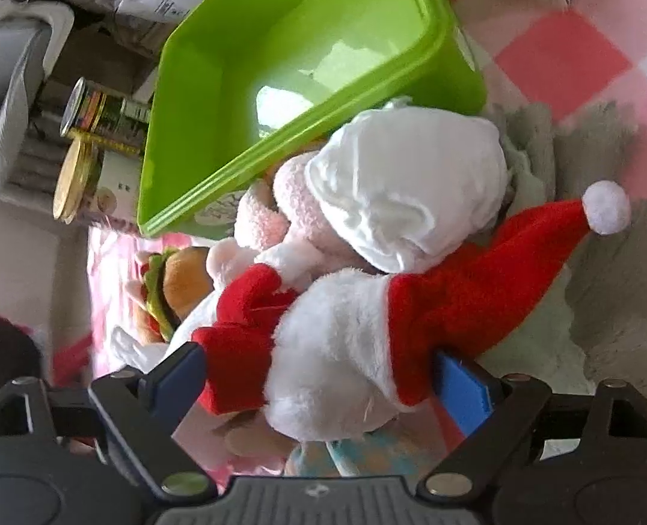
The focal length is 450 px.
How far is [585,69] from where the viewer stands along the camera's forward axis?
169 mm

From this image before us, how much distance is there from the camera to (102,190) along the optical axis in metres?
0.37

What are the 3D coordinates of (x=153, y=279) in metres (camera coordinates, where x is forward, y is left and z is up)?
(0.268, 0.107, -0.011)

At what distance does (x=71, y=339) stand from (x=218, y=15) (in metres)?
1.56

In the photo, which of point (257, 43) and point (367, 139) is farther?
point (257, 43)

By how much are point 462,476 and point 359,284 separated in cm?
8.3

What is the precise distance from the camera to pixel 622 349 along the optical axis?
0.14 metres

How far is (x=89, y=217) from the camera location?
1.256 ft

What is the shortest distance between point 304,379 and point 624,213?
0.11m

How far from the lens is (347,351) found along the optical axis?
130 mm

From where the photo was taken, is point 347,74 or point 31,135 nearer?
point 347,74

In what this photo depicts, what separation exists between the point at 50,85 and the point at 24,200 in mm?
445

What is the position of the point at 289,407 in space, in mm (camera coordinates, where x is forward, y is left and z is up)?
(131, 10, -44)

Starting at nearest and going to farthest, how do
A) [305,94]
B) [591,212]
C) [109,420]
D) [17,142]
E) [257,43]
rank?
[109,420], [591,212], [305,94], [257,43], [17,142]

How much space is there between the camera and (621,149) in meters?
0.15

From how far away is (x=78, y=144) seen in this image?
36.3cm

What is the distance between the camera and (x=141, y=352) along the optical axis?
24.4 centimetres
